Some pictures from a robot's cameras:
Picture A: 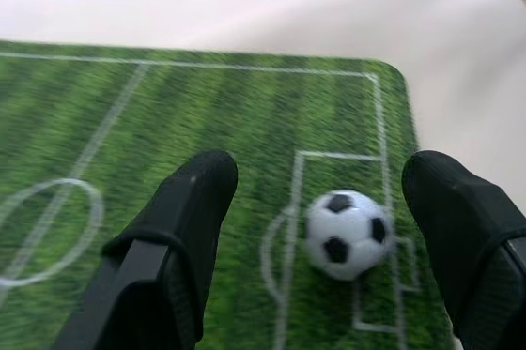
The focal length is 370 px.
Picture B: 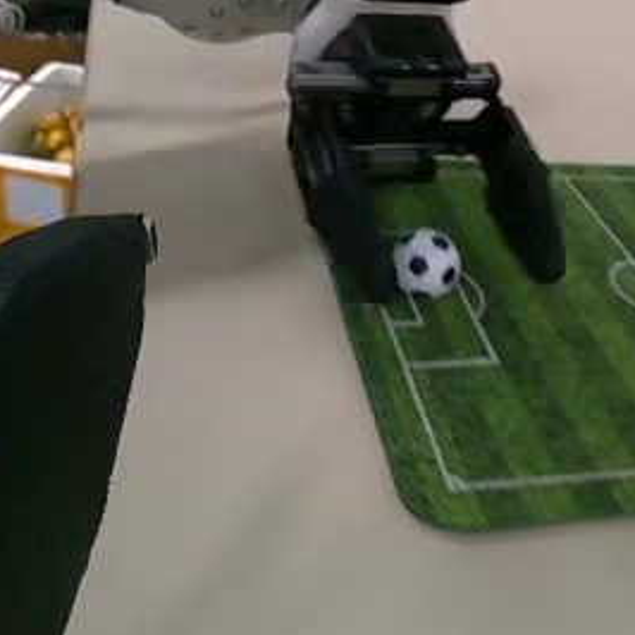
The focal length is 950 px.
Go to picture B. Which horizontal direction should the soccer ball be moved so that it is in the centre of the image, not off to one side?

left

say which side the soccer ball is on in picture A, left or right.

right

